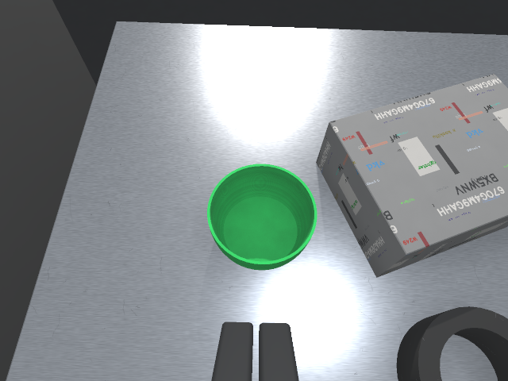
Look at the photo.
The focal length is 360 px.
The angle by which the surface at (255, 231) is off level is 0°.
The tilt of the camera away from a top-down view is 28°.
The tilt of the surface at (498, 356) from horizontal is 90°.
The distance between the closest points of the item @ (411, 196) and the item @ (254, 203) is 42 millimetres.
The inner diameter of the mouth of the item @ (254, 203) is 102 millimetres.
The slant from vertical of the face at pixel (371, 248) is 0°.
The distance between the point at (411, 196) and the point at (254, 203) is 165 millimetres.
